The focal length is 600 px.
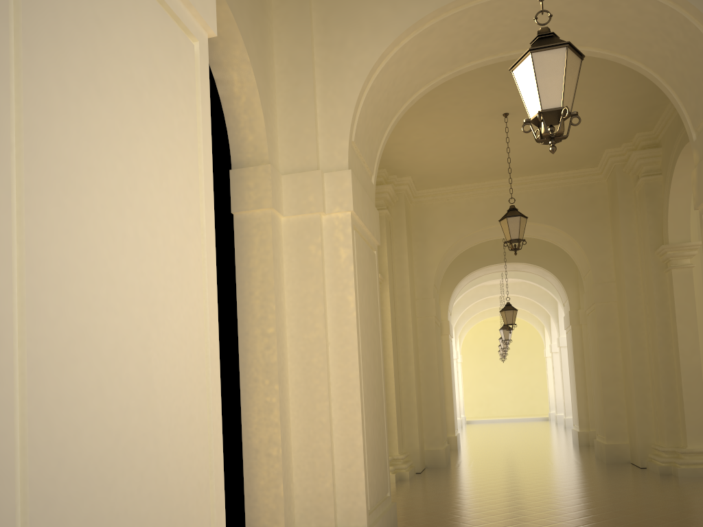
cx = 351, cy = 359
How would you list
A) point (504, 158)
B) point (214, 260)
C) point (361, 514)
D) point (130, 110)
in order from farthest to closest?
1. point (504, 158)
2. point (361, 514)
3. point (214, 260)
4. point (130, 110)

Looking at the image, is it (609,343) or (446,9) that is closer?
(446,9)

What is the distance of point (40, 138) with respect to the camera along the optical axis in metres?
1.85

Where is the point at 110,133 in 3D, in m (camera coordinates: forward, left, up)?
(2.20, 0.88, 0.83)

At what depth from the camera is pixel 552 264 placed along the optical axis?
18.1 m

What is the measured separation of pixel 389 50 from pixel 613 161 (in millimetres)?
8233

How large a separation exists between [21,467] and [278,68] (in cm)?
562

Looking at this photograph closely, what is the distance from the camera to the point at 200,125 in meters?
2.93

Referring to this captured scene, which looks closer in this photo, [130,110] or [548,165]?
[130,110]

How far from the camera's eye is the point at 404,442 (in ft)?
43.2

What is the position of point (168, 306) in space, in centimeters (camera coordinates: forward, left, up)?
(252, 77, 22)

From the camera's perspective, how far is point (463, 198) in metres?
14.3

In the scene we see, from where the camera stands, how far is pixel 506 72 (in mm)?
9277

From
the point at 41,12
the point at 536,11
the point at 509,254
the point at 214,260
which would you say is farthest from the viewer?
the point at 509,254

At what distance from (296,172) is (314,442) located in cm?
274

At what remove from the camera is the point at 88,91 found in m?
2.09

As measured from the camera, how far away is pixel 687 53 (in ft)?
19.5

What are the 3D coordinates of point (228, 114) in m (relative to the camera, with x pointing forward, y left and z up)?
(5.87, 1.20, 2.39)

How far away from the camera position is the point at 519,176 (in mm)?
13793

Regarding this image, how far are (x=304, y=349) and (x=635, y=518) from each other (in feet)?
15.9

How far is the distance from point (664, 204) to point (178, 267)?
442 inches

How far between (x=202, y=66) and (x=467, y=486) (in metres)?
9.32

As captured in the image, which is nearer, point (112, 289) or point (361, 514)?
point (112, 289)
